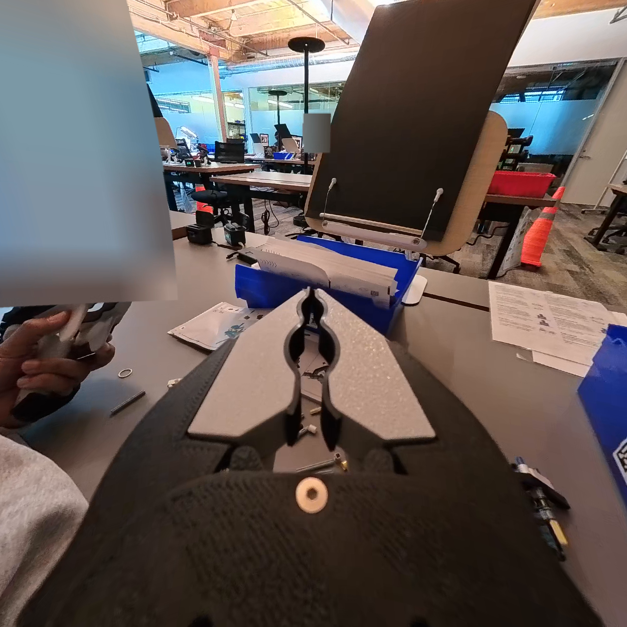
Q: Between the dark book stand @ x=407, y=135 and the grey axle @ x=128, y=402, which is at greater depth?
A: dark book stand
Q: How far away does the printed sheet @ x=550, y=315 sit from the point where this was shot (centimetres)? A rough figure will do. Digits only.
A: 53
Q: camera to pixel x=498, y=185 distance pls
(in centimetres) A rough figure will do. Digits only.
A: 150
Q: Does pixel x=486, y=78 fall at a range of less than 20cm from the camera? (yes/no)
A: No
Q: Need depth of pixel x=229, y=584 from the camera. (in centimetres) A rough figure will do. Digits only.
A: 4
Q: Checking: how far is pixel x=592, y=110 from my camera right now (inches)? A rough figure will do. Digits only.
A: 188
